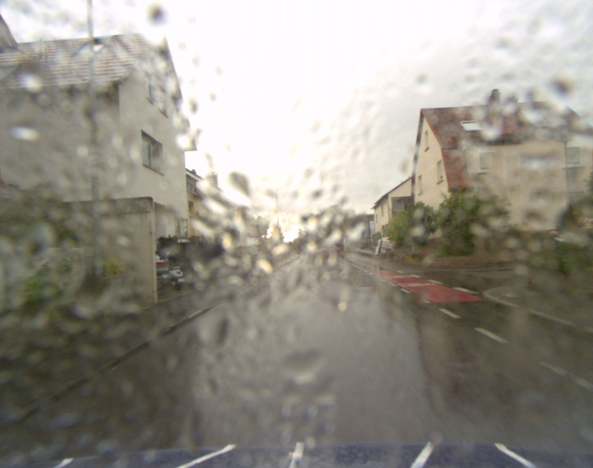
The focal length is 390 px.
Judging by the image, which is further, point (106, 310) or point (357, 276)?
point (357, 276)

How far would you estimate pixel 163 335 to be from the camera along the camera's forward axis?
728cm

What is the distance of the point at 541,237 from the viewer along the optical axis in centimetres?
2046

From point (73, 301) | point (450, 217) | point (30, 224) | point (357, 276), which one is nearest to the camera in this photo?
point (73, 301)

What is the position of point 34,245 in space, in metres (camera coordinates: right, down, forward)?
(-4.98, 0.22, 7.45)

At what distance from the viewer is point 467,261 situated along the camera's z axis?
19818 mm

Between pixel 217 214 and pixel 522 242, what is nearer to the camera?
pixel 522 242

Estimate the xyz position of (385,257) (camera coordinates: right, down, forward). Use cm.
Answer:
(846, 228, 3630)

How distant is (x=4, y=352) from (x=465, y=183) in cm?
2321

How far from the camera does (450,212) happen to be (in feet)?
66.0

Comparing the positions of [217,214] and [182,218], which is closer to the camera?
[182,218]

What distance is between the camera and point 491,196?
776 inches

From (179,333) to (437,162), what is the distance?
22871 millimetres

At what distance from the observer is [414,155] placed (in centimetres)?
3041

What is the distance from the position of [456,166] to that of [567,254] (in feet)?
49.6

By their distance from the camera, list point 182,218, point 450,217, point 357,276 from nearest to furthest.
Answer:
point 182,218
point 450,217
point 357,276

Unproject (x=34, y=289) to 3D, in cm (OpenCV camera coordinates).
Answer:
(-399, 85, 595)

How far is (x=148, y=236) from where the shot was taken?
1031cm

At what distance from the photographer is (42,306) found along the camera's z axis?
596 cm

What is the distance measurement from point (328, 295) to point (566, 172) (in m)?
19.1

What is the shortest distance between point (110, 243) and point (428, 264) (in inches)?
650

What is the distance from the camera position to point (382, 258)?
36318mm

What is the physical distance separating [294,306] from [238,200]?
36.7 metres
